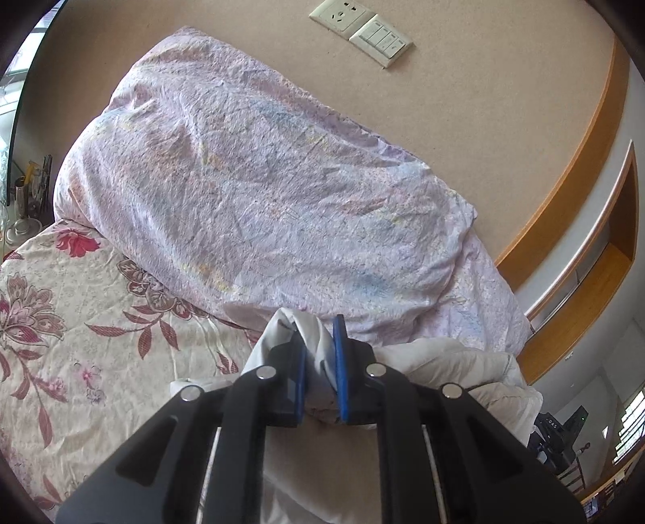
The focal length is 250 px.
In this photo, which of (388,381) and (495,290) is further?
(495,290)

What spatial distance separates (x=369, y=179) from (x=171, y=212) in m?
0.252

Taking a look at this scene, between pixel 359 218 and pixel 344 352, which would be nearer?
pixel 344 352

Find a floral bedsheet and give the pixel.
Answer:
(60, 322)

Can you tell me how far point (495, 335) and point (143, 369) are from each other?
641 millimetres

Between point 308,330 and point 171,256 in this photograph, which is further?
point 171,256

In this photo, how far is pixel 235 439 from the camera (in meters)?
0.049

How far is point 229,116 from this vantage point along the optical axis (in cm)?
24.6

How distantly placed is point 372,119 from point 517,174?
369 millimetres

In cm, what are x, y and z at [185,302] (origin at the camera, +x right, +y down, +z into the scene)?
(-17.2, 5.0, 27.6)

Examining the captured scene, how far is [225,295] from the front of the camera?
26.3 centimetres

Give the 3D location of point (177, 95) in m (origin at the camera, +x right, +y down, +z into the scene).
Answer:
(-0.187, -0.219, 0.227)

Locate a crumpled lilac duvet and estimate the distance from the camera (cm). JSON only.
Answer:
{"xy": [258, 181], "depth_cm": 28.5}

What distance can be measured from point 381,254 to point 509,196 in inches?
15.87

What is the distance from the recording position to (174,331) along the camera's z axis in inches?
9.32

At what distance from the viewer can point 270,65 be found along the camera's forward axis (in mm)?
312

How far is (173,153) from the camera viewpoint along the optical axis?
0.240 meters

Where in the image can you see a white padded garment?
(443,370)

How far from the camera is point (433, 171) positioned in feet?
1.382

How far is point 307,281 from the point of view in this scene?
31.7 centimetres
